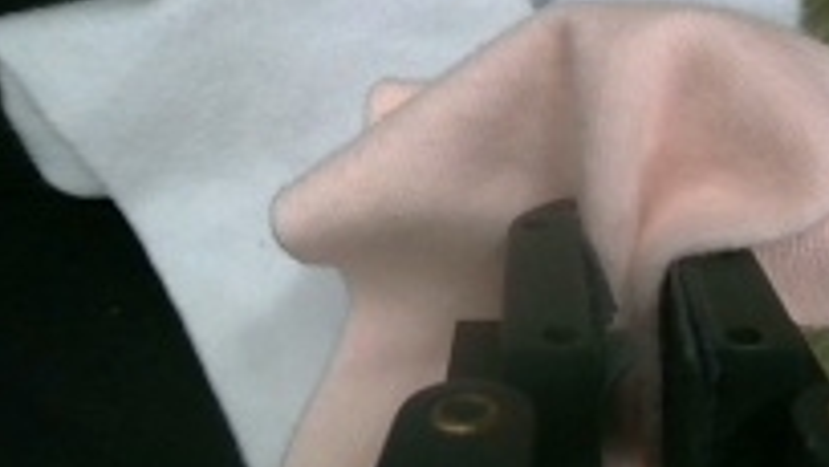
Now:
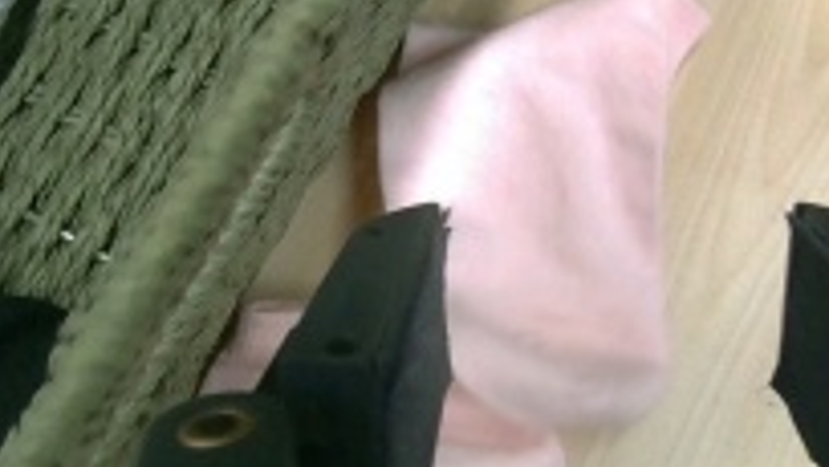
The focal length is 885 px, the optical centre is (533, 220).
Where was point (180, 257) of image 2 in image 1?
moved
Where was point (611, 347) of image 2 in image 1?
out of view
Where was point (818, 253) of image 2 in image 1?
on the gripper
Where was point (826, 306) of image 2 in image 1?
on the gripper
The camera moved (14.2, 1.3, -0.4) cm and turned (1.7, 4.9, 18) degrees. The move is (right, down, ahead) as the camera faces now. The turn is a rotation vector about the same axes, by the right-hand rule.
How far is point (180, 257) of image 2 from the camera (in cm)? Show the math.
Match in image 1: it moved, so can't triangulate
Depth by eye ≈ 10.9 cm
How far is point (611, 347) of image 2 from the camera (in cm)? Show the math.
Match in image 1: out of view, so can't triangulate
Depth by eye ≈ 24.8 cm
